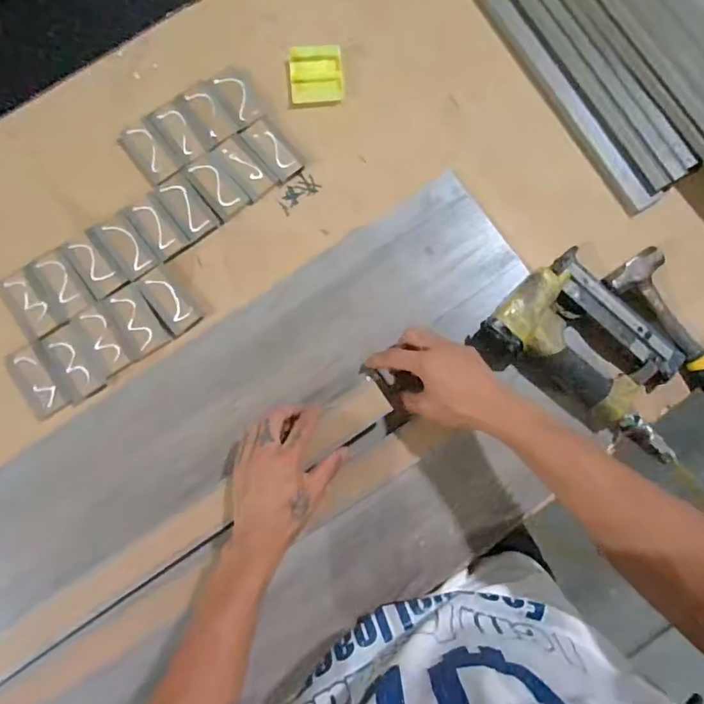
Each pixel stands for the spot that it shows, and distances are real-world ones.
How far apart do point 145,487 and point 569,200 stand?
590 mm

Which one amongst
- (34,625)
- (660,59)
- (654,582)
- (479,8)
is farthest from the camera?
(479,8)

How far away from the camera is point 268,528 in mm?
425

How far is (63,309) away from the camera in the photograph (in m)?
0.55

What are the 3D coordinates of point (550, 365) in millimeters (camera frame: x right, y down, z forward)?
(217, 15, 532)

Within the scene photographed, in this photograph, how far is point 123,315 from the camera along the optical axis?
0.55 meters

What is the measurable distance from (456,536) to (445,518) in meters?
0.02

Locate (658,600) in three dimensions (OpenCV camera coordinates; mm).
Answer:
(230, 187, 364)

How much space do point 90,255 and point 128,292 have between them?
0.210 ft

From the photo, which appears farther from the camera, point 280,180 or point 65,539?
point 280,180

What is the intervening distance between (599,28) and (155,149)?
1.801 ft

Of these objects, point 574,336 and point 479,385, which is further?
point 574,336

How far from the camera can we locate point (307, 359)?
580 mm

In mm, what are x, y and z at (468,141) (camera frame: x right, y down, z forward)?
(145, -261, 602)

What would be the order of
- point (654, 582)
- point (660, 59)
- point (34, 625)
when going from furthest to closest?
point (660, 59), point (34, 625), point (654, 582)

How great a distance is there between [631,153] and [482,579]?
0.53 metres

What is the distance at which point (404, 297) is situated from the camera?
588mm

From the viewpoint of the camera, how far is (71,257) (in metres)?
0.56

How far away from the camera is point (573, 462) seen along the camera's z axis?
1.314 feet

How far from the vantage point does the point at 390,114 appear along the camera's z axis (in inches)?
23.65

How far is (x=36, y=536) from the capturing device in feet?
1.62

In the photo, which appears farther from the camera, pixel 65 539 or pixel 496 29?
pixel 496 29

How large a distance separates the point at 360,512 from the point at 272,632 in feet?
0.47
